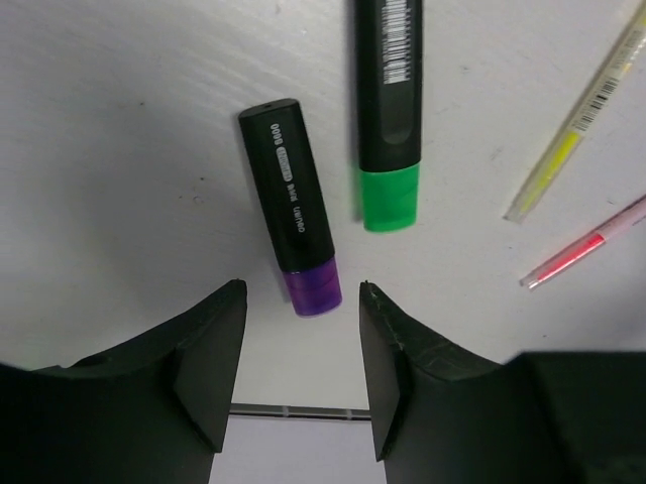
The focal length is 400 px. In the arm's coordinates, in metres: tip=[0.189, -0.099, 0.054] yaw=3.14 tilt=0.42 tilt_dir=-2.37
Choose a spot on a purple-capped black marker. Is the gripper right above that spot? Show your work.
Purple-capped black marker: at (277, 143)
Where the gripper would land: (282, 247)
Gap right in the image ≈ 0.001 m
Gap up in the image ≈ 0.046 m
Image right, in the arm's axes = (cos(yaw), sin(yaw)) = (cos(3.14), sin(3.14)) = (-1.000, 0.002)
Image up, in the arm's axes = (-sin(yaw), cos(yaw)) = (-0.002, -1.000)
Move = gap right × image right + gap up × image up = 0.001 × (-1.000, 0.002) + 0.046 × (-0.002, -1.000) = (-0.001, -0.046) m
New position = tip + move = (0.189, -0.099) + (-0.001, -0.046) = (0.188, -0.145) m
Distance to move = √((-0.001)² + (-0.046)²) = 0.046 m
Lined up (within 0.02 m)? 0.046 ≥ 0.02, so no
